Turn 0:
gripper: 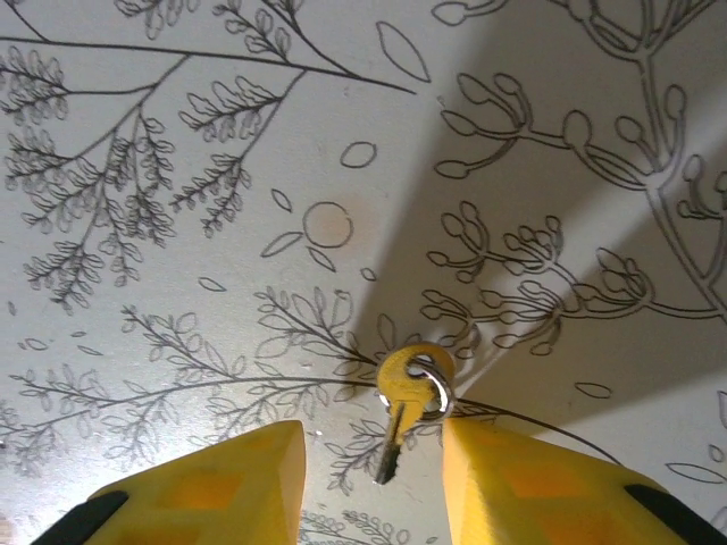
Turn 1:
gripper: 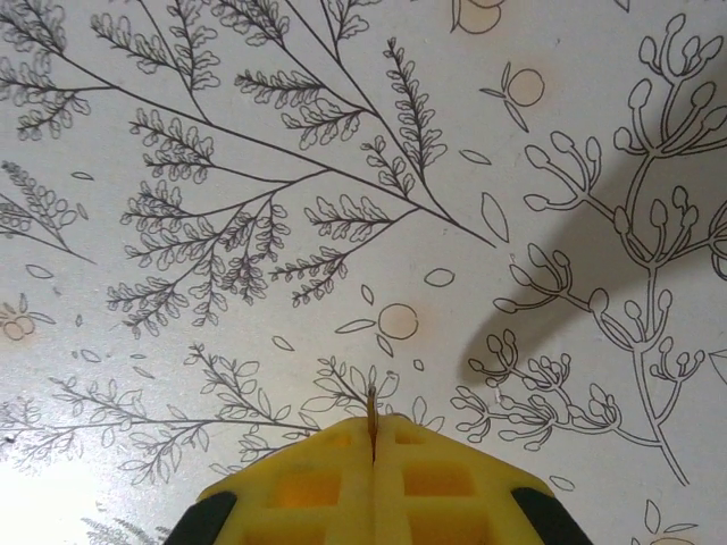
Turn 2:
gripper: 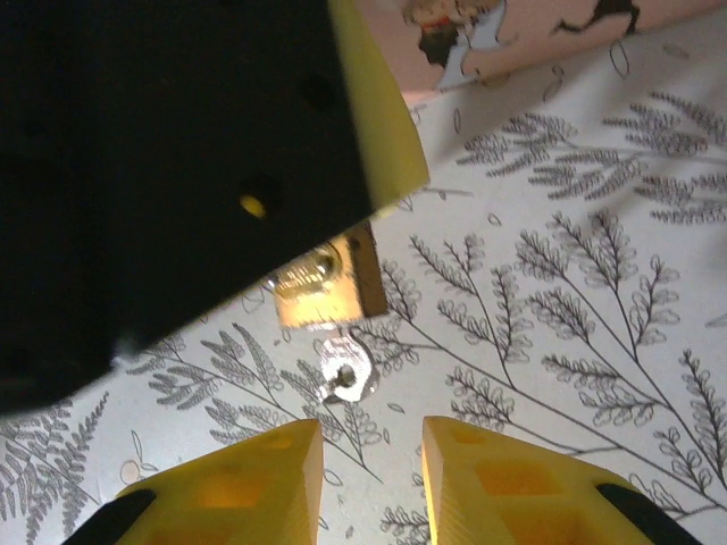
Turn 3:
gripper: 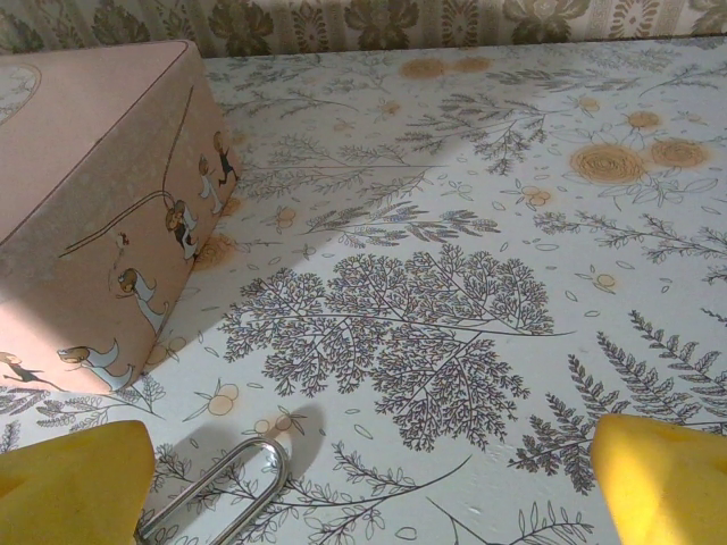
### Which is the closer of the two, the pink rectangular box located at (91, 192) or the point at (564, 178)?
the pink rectangular box located at (91, 192)

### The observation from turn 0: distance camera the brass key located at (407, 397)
88 mm

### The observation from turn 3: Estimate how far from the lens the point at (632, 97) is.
307 mm

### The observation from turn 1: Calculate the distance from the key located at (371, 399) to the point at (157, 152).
74 mm

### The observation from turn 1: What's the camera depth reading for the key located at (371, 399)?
106 mm

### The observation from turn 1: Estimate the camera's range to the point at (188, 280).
103 mm

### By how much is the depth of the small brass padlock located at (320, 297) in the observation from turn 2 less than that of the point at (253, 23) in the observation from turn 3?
341 mm

